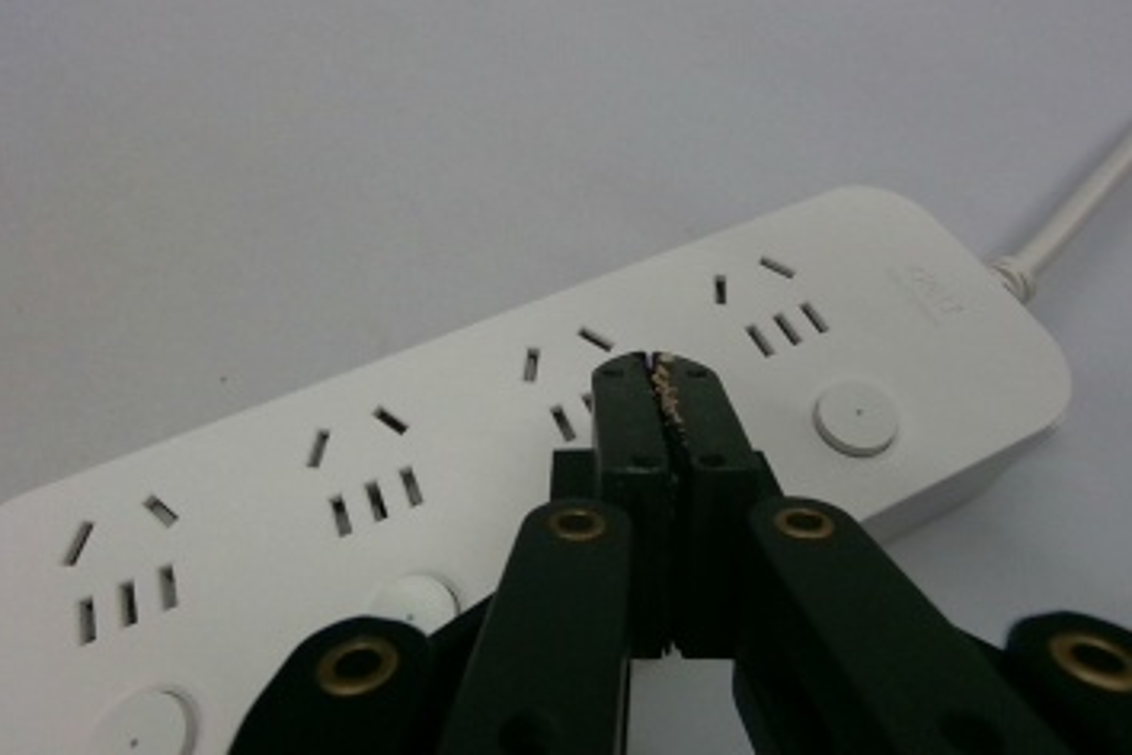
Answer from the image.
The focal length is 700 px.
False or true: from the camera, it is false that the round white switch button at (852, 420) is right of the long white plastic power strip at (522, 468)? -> false
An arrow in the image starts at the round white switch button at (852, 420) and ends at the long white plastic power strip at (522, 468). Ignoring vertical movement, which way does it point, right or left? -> left
